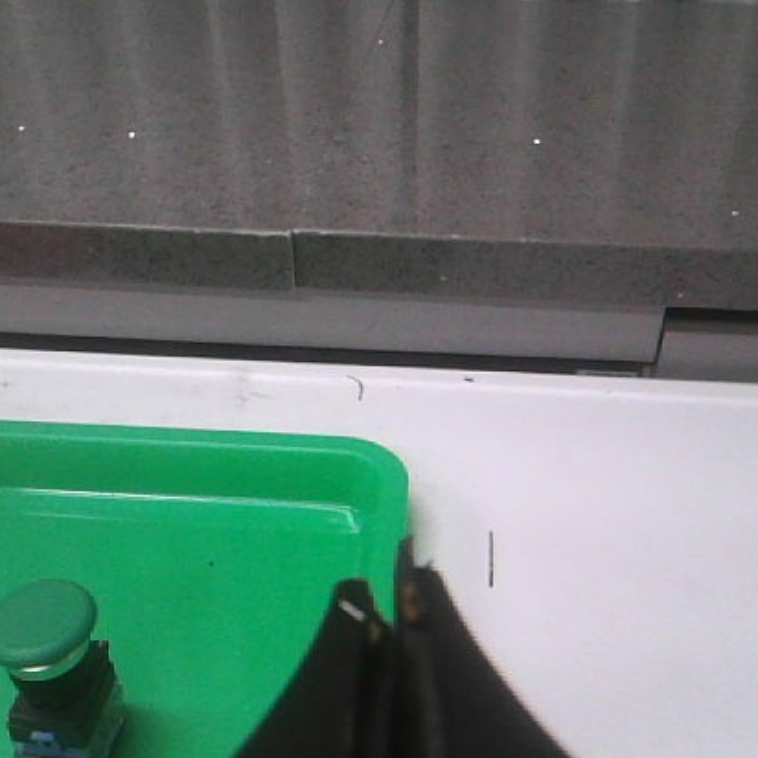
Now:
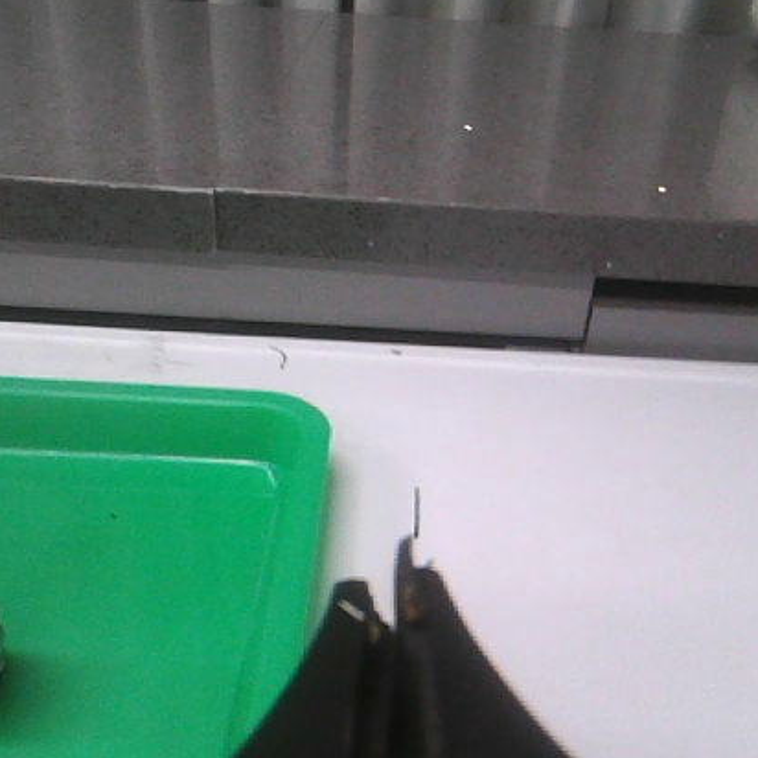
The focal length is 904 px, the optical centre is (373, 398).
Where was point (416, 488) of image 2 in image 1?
[490, 532]
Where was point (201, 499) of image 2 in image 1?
[289, 544]
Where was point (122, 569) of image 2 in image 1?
[221, 618]
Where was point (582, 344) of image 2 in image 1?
[653, 367]
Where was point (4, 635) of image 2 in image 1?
[123, 691]
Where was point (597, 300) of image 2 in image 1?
[667, 325]
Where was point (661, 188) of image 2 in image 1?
[734, 211]
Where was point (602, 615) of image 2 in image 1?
[671, 666]
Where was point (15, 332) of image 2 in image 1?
[109, 364]
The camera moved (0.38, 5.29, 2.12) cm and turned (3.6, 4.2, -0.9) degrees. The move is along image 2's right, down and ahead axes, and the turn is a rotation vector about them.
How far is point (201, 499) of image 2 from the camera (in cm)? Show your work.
Same point in image 1: (289, 544)
Lens distortion: small
Without the rotation = (289, 544) rotated by (-3.6, -4.2, 0.9) degrees = (217, 603)
Disparity in y = 603 − 499 = 104 px
Pixels from centre = 603 − 398 = 205 px
Depth = (focal length × move down − pixels from centre × move ahead) ÷ disparity = (904 × 5.29 − 205 × 2.12) ÷ 104 = (4782.16 − 434.6) ÷ 104 = 4347.56 ÷ 104 = 41.8 cm
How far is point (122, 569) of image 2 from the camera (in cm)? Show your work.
Same point in image 1: (221, 618)
Lens distortion: small
Without the rotation = (221, 618) rotated by (-3.6, -4.2, 0.9) degrees = (144, 680)
Disparity in y = 680 − 569 = 111 px
Pixels from centre = 680 − 398 = 282 px
Depth = (focal length × move down − pixels from centre × move ahead) ÷ disparity = (904 × 5.29 − 282 × 2.12) ÷ 111 = (4782.16 − 597.84) ÷ 111 = 4184.32 ÷ 111 = 37.7 cm
